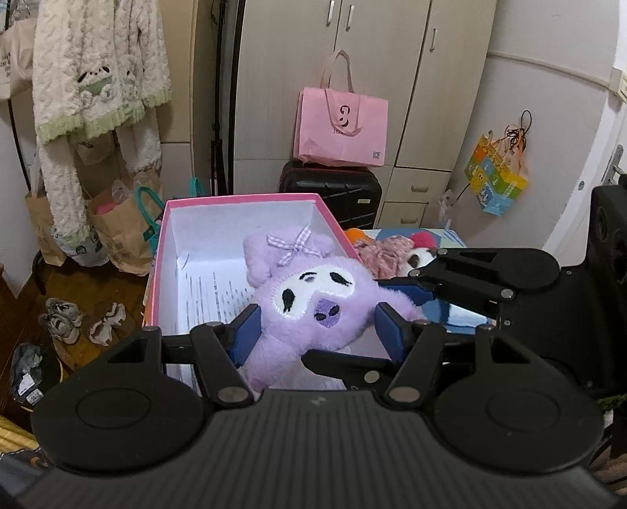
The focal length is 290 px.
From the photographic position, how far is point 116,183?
0.886m

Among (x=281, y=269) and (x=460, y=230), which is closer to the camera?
(x=281, y=269)

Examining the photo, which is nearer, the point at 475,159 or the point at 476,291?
the point at 476,291

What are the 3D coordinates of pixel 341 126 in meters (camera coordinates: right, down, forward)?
(0.083, -0.392, 0.934)

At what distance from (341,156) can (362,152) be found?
0.077m

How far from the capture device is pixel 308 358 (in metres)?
0.132

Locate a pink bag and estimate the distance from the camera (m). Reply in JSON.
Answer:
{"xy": [345, 129], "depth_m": 0.940}

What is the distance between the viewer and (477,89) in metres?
1.025

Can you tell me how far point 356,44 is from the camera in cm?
85.2

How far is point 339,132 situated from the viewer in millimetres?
939

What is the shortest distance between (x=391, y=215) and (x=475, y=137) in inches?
22.04

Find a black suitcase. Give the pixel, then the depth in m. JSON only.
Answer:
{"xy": [333, 192], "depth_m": 0.967}

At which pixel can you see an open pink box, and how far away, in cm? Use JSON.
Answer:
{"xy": [239, 198], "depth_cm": 35.7}

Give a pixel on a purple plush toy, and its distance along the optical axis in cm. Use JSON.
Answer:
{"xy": [318, 294], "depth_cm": 14.8}

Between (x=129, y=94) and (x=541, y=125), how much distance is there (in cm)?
136.4

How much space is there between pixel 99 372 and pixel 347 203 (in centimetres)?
96.9

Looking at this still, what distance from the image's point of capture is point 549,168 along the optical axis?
2.404 ft

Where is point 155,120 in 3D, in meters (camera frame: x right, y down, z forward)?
(-0.616, -0.464, 0.928)

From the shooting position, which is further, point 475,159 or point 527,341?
point 475,159

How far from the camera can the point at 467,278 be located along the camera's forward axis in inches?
6.27

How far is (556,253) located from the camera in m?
0.790

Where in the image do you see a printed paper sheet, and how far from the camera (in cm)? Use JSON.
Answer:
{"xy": [220, 294], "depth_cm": 36.0}
